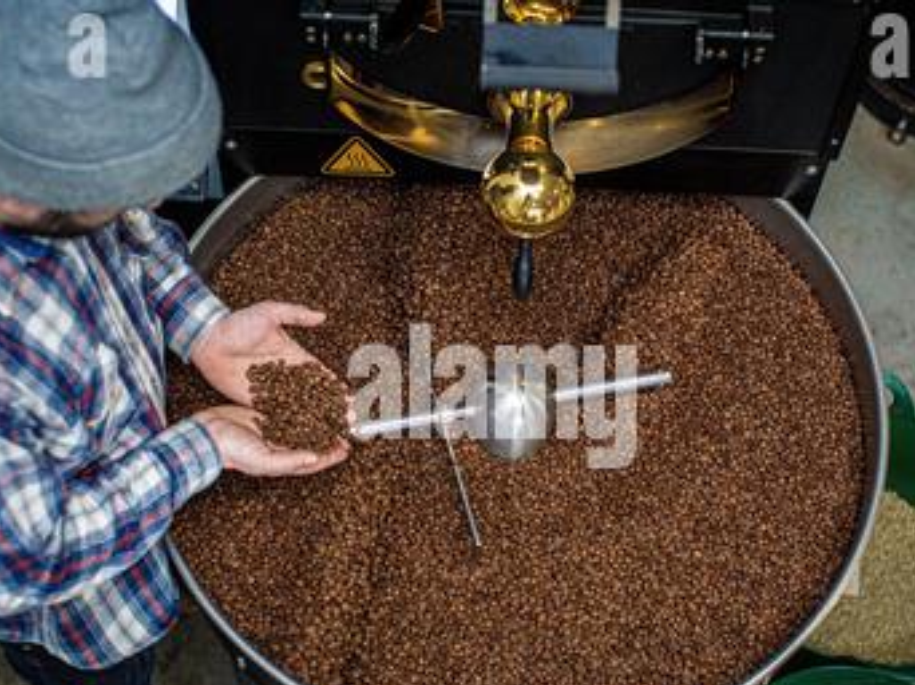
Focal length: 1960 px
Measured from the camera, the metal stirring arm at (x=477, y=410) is 264.1 centimeters away.
